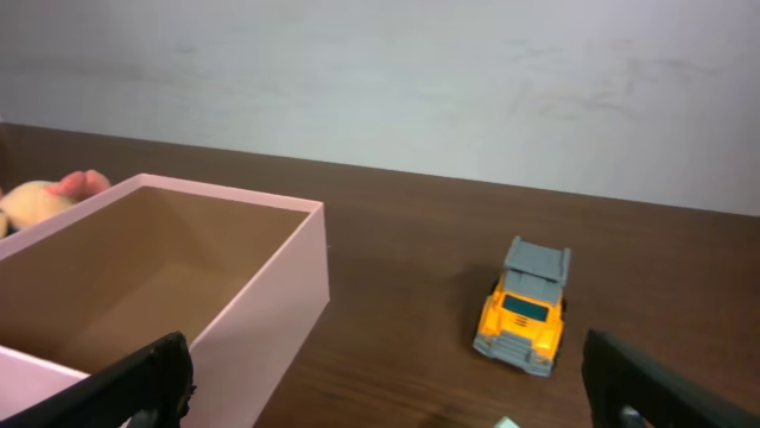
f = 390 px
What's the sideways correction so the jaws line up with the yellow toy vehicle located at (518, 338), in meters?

It's 0.101 m to the right.

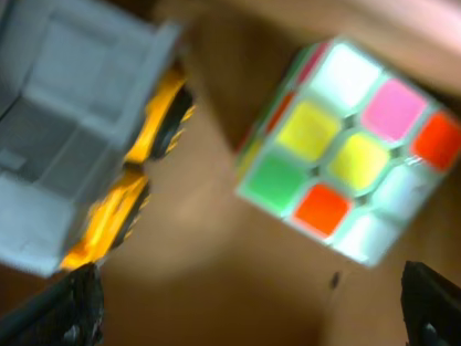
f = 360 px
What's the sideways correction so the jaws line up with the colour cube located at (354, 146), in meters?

It's 0.036 m to the right.

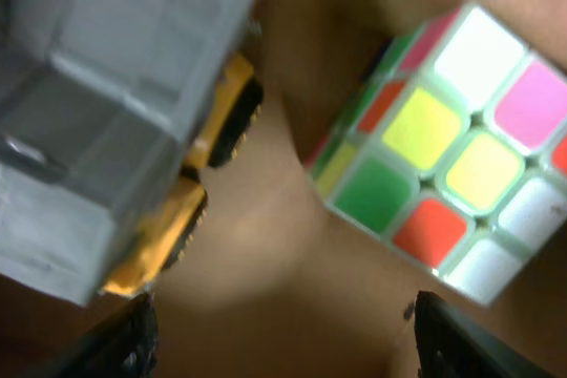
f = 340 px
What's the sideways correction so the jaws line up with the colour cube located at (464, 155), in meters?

It's 0.047 m to the right.

